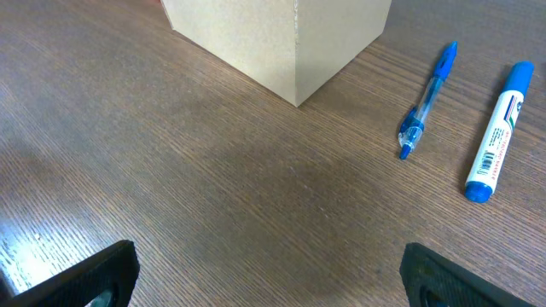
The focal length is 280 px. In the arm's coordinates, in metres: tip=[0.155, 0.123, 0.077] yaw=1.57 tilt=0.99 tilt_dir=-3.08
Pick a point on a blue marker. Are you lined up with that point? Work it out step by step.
Blue marker: at (482, 179)
Spot straight below the gripper: (284, 285)
Error right in the image: about 0.131 m
Error up in the image: about 0.060 m
Image right, in the arm's axes = (cos(yaw), sin(yaw)) = (cos(1.57), sin(1.57)) = (0.001, 1.000)
Image up, in the arm's axes = (-sin(yaw), cos(yaw)) = (-1.000, 0.001)
Move = error right * image right + error up * image up = 0.131 * (0.001, 1.000) + 0.060 * (-1.000, 0.001) = (-0.060, 0.131) m
New position = tip + move = (0.155, 0.123) + (-0.060, 0.131) = (0.095, 0.254) m
Length of the move = sqrt((-0.060)^2 + 0.131^2) = 0.144 m
Lined up (within 0.02 m)? 0.144 >= 0.02, so no
